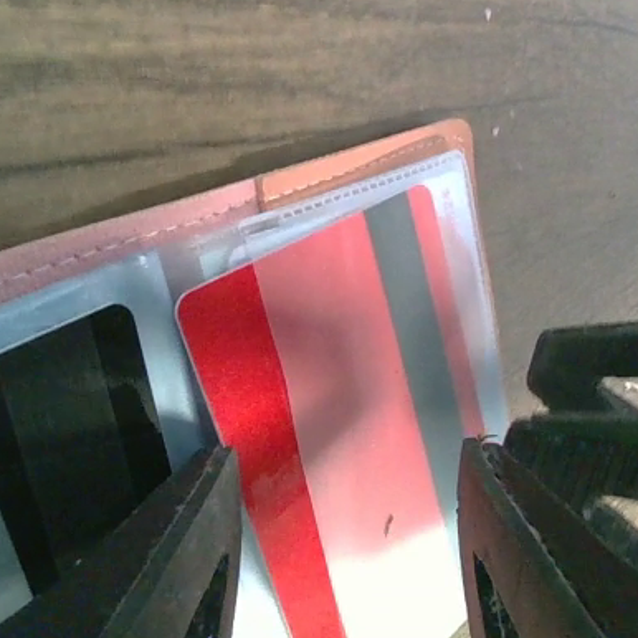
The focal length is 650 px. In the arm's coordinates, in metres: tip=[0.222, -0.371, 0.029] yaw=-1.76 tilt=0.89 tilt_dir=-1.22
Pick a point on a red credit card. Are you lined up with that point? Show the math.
Red credit card: pixel (329, 351)
Where the gripper would land if it went straight down: (294, 465)
Error right in the image ≈ 0.007 m
Error up in the image ≈ 0.018 m
Image right, in the arm's axes = (cos(yaw), sin(yaw)) = (cos(-1.76), sin(-1.76)) = (-0.188, -0.982)
Image up, in the arm's axes = (-sin(yaw), cos(yaw)) = (0.982, -0.188)
Move = error right · image right + error up · image up = 0.007 · (-0.188, -0.982) + 0.018 · (0.982, -0.188) = (0.016, -0.010) m
Goal = tip + move = (0.222, -0.371) + (0.016, -0.010) = (0.238, -0.381) m
Distance to move = √(0.016² + (-0.010)²) = 0.019 m
Lined up (within 0.02 m)? 0.019 < 0.02, so yes
